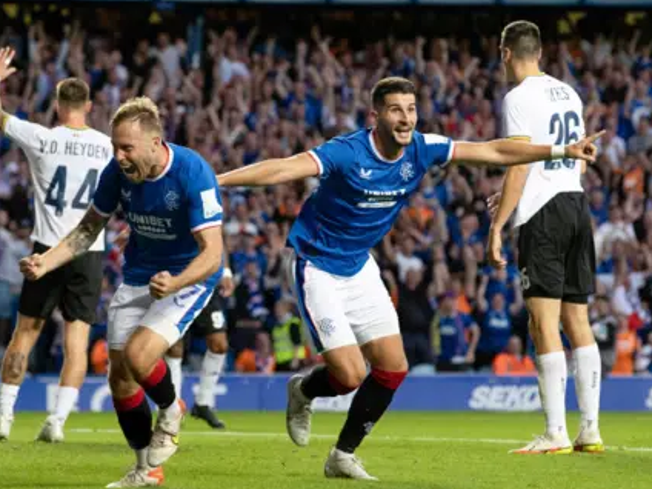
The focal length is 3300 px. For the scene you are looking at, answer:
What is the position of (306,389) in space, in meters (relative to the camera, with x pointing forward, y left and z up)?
(20.19, 0.12, -0.89)

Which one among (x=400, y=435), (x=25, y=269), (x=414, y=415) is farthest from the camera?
(x=414, y=415)

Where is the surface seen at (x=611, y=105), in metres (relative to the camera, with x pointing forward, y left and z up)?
(55.31, -4.78, 2.33)

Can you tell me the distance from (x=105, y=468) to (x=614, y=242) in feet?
94.5

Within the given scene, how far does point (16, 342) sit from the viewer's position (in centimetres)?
2511

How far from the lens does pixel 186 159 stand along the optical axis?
56.1 feet

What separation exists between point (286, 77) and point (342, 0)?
279 cm

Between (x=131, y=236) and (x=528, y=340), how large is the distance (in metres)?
28.4

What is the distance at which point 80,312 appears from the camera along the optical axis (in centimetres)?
2523

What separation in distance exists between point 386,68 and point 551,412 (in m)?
36.2

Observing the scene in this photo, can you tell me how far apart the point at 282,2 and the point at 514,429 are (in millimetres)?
27586

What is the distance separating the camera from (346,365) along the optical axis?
18.7 metres

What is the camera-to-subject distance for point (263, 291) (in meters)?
44.9

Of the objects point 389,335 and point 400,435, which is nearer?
point 389,335

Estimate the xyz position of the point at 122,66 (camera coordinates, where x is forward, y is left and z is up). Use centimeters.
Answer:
(5427, 336, 293)

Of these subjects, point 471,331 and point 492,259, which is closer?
point 492,259

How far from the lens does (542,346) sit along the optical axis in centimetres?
2202

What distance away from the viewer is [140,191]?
17216 millimetres

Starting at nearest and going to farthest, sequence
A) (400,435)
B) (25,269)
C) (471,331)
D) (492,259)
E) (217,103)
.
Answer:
(25,269)
(492,259)
(400,435)
(471,331)
(217,103)

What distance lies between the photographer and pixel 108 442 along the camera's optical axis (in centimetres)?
2445

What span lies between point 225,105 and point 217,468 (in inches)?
1341

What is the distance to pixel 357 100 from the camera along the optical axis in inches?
2166

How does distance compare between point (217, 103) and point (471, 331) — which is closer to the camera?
point (471, 331)
